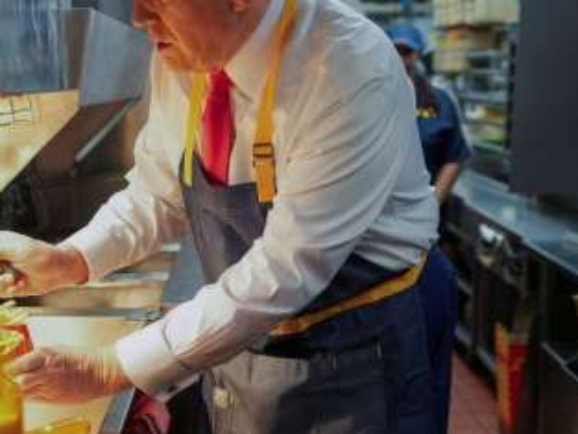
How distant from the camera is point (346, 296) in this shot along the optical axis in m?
1.71

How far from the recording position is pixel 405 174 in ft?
5.89

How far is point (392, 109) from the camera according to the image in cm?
166

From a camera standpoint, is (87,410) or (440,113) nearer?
(87,410)

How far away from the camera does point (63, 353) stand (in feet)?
4.56

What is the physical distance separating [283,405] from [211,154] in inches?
18.2

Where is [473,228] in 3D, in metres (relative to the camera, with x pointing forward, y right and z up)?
(5.65, 1.04, -0.06)

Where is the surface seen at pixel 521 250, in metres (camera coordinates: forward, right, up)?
(4.19, 0.97, -0.14)

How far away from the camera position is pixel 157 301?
102 inches

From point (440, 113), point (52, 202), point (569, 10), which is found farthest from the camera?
point (440, 113)

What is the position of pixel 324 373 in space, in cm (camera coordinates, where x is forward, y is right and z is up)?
(168, 6, -27)

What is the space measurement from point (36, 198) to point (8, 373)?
66.7 inches

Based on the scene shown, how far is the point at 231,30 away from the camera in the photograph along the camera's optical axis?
5.24 feet

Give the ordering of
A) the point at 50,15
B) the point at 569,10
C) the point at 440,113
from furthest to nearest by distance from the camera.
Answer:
the point at 440,113 → the point at 569,10 → the point at 50,15

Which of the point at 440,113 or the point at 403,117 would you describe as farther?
the point at 440,113

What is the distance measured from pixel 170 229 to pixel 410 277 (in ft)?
1.82

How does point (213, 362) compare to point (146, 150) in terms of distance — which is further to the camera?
point (146, 150)

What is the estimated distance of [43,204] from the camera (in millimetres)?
2867

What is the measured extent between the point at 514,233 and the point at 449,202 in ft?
6.46

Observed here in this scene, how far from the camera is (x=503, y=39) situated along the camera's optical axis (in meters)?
7.94

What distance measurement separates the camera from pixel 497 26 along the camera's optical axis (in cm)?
785

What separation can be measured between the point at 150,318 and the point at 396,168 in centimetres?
79

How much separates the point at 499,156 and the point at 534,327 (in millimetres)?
3325
